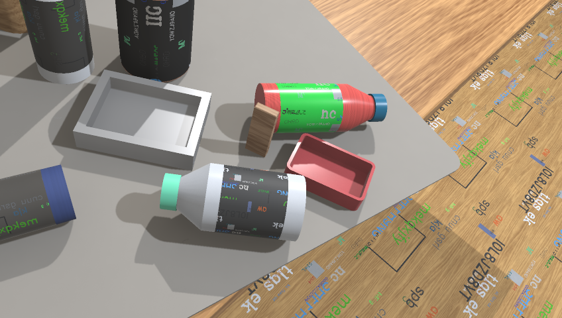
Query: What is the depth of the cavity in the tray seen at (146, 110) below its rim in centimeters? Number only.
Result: 1.5
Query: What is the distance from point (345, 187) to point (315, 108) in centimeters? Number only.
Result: 8.3
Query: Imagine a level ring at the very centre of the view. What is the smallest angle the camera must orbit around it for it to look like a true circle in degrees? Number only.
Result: 39
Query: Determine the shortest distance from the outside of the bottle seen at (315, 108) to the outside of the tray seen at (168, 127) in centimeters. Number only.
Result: 4.5
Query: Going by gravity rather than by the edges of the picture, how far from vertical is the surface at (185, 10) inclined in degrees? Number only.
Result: 0
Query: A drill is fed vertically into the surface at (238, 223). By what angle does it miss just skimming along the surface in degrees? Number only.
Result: 18
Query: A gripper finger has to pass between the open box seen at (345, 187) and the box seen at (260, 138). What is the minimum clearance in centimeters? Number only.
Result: 2.4
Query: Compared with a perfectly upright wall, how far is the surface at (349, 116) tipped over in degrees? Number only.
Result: 27
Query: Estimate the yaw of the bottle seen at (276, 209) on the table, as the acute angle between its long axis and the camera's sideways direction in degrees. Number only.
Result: 1
